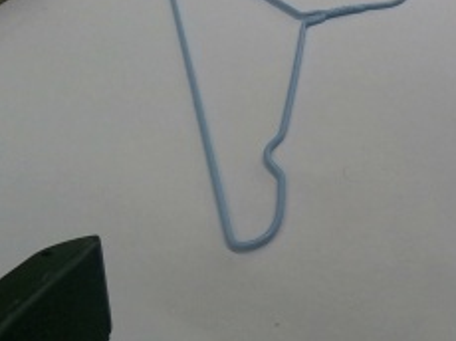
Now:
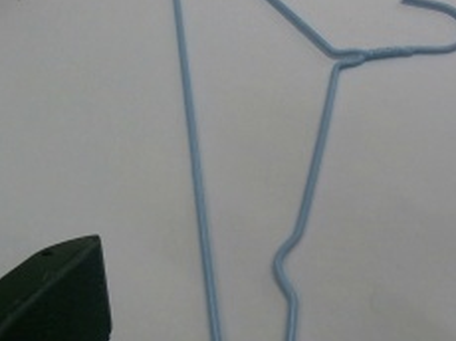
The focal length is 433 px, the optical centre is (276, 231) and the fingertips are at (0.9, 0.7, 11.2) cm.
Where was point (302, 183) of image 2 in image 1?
[282, 102]
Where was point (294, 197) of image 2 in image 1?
[277, 112]
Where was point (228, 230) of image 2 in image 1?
[226, 138]
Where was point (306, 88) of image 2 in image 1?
[280, 45]
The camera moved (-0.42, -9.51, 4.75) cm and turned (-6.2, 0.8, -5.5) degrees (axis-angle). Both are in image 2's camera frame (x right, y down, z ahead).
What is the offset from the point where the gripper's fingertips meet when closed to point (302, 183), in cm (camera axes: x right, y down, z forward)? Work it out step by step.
In image 1: (282, 102)
Lens distortion: small
Without the rotation = (282, 102) rotated by (6.2, -0.8, 5.5) degrees = (291, 50)
Disparity in y = 50 - 183 = -133 px
Pixels from centre = 50 - 231 = -181 px
Depth = (focal length * move down - pixels from centre * move ahead) / disparity = (433 * (-9.51) - (-181) * 4.75) / (-133) = (-4117.83 - (-859.75)) / (-133) = -3258.08 / (-133) = 24.5 cm
Right of the camera = (x - centre x) * depth / focal length = (302 - 276) * 24.5 / 433 = 1.5 cm
Down from the camera = (y - centre y) * depth / focal length = (183 - 231) * 24.5 / 433 = -2.7 cm
From the fingertips = (right, down, depth) - fingertips = (1.5, -2.7, 24.5) - (0.9, 0.7, 11.2) = (0.6, -3.4, 13.3) cm
If I closed now, would that point be between the fingertips? no
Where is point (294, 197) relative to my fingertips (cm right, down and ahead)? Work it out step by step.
In image 1: (277, 112)
Lens distortion: small
Without the rotation = (277, 112) rotated by (6.2, -0.8, 5.5) degrees = (285, 60)
Disparity in y = 60 - 197 = -137 px
Pixels from centre = 60 - 231 = -171 px
Depth = (focal length * move down - pixels from centre * move ahead) / disparity = (433 * (-9.51) - (-171) * 4.75) / (-137) = (-4117.83 - (-812.25)) / (-137) = -3305.58 / (-137) = 24.1 cm
Right of the camera = (x - centre x) * depth / focal length = (294 - 276) * 24.1 / 433 = 1.0 cm
Down from the camera = (y - centre y) * depth / focal length = (197 - 231) * 24.1 / 433 = -1.9 cm
From the fingertips = (right, down, depth) - fingertips = (1.0, -1.9, 24.1) - (0.9, 0.7, 11.2) = (0.1, -2.6, 12.9) cm
If I closed now, would that point be between the fingertips? no
